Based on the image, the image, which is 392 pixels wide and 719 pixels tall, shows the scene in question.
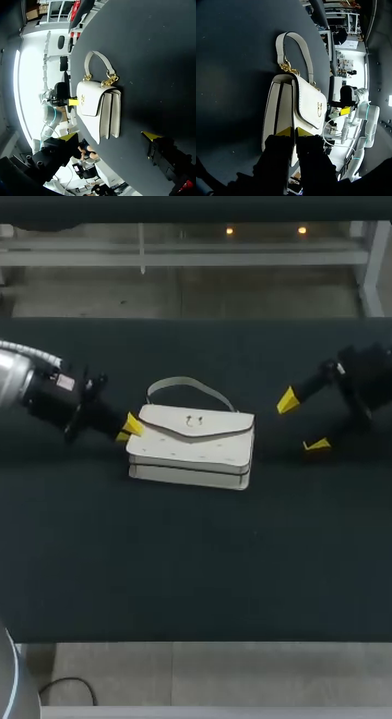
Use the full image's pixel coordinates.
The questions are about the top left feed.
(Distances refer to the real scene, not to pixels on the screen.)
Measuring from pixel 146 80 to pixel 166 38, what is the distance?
7.8 cm

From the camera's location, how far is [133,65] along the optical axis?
0.455 ft

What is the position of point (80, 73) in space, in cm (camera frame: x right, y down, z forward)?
(-9.2, -12.6, 43.3)

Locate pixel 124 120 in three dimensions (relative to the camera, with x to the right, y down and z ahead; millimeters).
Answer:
(58, 51, 180)

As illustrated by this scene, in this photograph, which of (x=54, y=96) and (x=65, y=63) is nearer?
(x=54, y=96)

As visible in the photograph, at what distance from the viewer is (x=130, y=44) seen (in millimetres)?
134

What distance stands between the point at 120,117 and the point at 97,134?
0.215ft

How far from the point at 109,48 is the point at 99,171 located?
62.68 inches

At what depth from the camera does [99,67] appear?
248 mm

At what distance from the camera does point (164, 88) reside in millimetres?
93

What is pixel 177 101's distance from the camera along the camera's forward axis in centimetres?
7.7

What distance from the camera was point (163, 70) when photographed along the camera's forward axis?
0.295 ft

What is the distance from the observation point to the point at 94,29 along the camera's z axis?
25.4 centimetres

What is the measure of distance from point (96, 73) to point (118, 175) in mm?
399

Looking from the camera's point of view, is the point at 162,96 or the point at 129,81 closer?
the point at 162,96

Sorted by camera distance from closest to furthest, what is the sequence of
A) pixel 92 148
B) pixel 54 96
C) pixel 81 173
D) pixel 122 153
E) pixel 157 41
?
pixel 157 41 → pixel 122 153 → pixel 54 96 → pixel 92 148 → pixel 81 173

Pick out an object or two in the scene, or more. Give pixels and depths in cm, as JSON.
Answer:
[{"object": "bag", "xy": [96, 106], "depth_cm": 16.7}]

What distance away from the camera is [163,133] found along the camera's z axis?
0.096m
